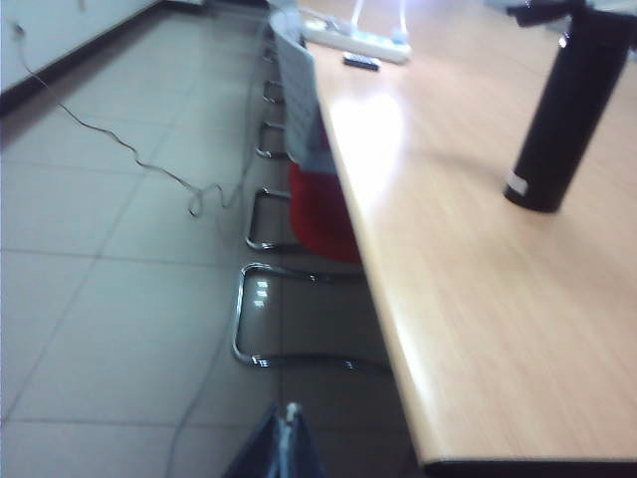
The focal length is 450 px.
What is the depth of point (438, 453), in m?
0.242
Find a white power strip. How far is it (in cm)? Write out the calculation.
Position in the image: (363, 44)
Opposite edges: (303, 28), (409, 55)
Size in the image = sqrt((409 - 303)^2 + (55 - 28)^2) = 109 px
Actual size ≈ 28.1 cm
Distance from the camera = focal length * actual size / size in the image = 450 * 28.1 / 109 = 116.0 cm
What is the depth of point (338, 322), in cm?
141.5
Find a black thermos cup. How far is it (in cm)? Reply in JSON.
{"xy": [595, 45], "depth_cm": 42.5}
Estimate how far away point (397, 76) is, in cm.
102.8
